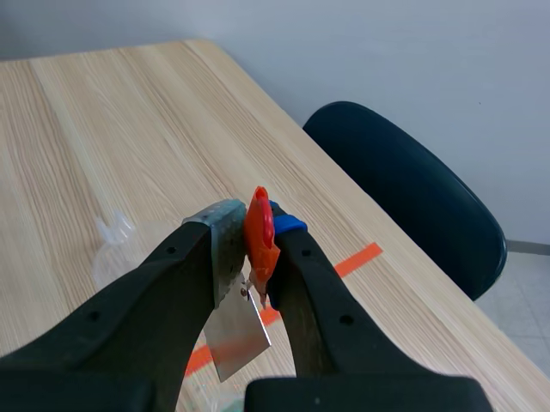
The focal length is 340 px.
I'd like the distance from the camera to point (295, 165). Approximately 607 mm.
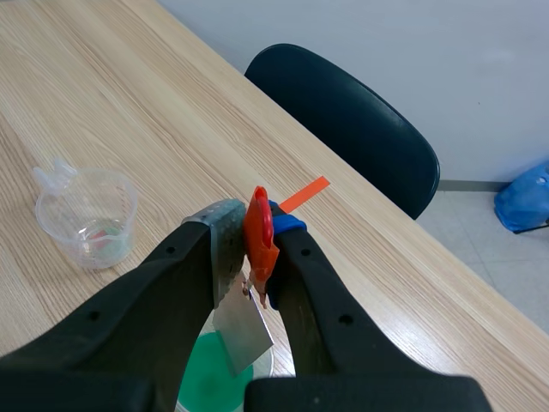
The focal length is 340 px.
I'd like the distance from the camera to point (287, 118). Approximately 623 mm.
